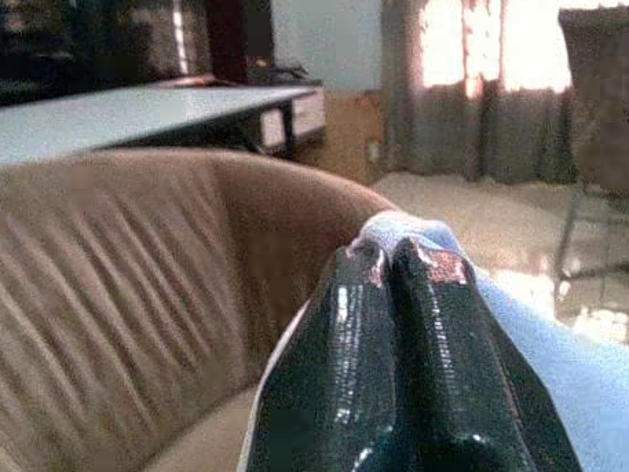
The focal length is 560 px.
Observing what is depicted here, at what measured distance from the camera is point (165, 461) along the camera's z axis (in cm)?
68.0

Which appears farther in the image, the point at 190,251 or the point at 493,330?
the point at 190,251

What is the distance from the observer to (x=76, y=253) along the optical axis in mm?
652

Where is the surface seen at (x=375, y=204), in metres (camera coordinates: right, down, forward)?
(0.089, -0.046, 0.824)

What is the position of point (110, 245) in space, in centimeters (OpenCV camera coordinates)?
(-24.4, 1.2, 68.5)

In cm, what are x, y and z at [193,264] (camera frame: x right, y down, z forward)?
(-15.9, 3.8, 75.0)

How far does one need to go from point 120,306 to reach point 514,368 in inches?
25.51

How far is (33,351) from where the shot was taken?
0.576 metres

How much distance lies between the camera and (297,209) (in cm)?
80.8

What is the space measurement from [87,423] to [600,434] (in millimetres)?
603

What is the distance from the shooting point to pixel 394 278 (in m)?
0.084

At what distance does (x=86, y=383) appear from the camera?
0.610m

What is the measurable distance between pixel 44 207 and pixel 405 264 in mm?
661

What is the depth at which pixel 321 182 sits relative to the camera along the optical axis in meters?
0.828

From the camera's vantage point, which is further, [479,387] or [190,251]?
[190,251]

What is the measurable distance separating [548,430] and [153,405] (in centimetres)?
67.2

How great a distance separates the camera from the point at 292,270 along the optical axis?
803 mm

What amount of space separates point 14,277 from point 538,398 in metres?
0.623

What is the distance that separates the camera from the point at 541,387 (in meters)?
0.069

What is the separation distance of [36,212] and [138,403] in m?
0.246
